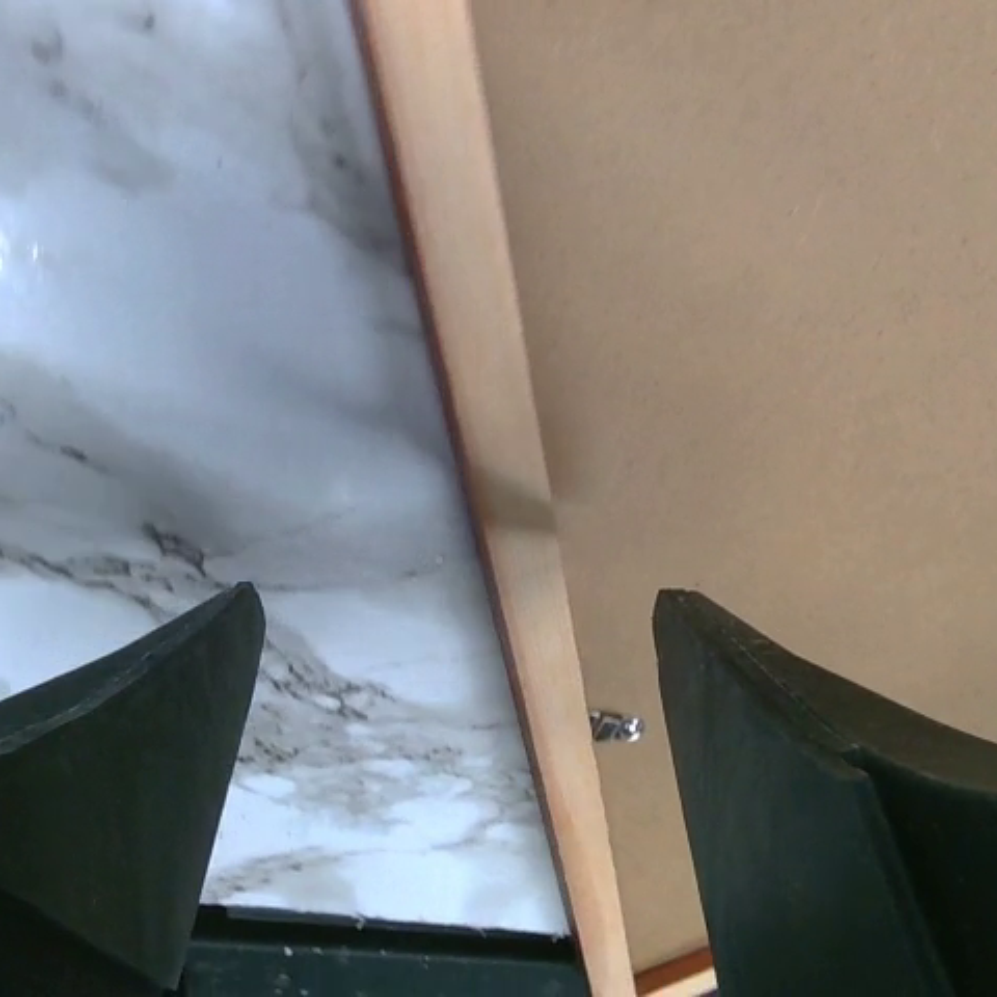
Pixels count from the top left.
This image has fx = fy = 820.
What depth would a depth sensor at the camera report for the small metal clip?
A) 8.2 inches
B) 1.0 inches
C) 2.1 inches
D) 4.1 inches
A) 8.2 inches
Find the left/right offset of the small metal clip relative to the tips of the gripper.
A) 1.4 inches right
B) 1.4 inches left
A) 1.4 inches right
